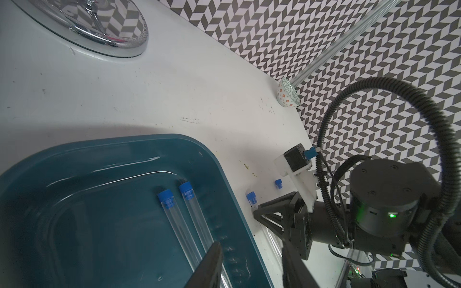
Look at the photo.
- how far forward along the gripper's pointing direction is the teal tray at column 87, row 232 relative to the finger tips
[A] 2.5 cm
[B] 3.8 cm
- [B]
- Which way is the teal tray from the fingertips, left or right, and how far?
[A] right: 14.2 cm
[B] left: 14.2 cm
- [B]
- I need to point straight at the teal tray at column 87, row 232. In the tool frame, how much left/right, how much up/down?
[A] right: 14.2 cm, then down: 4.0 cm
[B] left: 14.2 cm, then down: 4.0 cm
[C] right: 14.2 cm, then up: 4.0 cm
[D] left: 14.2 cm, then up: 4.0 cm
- [B]
